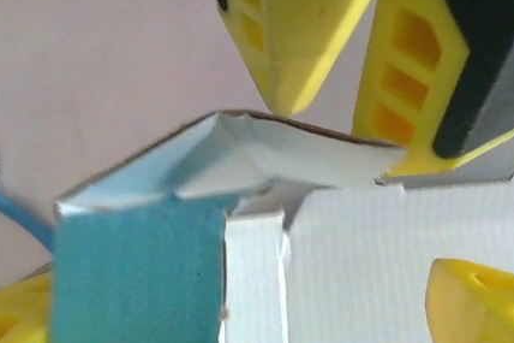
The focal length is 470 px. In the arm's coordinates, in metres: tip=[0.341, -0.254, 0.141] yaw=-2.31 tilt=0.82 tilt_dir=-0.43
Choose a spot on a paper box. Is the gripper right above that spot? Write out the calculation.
Paper box: at (173, 244)
Where the gripper would land: (271, 285)
Offset right in the image ~ -0.001 m
Offset up in the image ~ 0.006 m
Image right, in the arm's axes = (cos(yaw), sin(yaw)) = (cos(-2.31), sin(-2.31)) = (-0.674, -0.739)
Image up, in the arm's axes = (-sin(yaw), cos(yaw)) = (0.739, -0.674)
Move = offset right * image right + offset up * image up = -0.001 * (-0.674, -0.739) + 0.006 * (0.739, -0.674) = (0.005, -0.003) m
Target = tip + move = (0.341, -0.254) + (0.005, -0.003) = (0.346, -0.257) m
Distance to move = sqrt(0.005**2 + (-0.003)**2) = 0.006 m
Lined up (within 0.02 m)? 0.006 < 0.02, so yes
